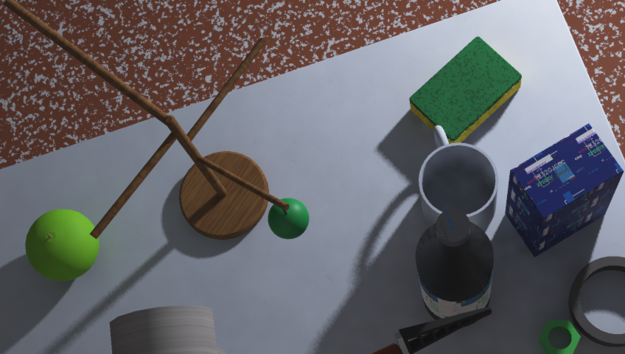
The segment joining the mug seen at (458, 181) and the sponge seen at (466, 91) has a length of 0.11 m.
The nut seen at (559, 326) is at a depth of 1.21 m.
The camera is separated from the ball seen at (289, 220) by 1.12 m.
